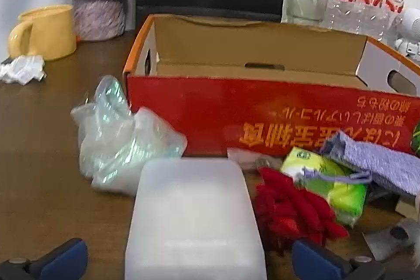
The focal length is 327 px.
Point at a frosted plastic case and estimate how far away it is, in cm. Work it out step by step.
Pixel: (194, 235)
Edges: (128, 237), (259, 237)
Size in the image = 259 - 128 = 131 px
True size: about 6.3 cm
Depth = focal length * true size / size in the image = 327 * 6.3 / 131 = 15.7 cm
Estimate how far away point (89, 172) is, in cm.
21.0
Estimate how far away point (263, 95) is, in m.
0.232
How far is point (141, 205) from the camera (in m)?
0.165
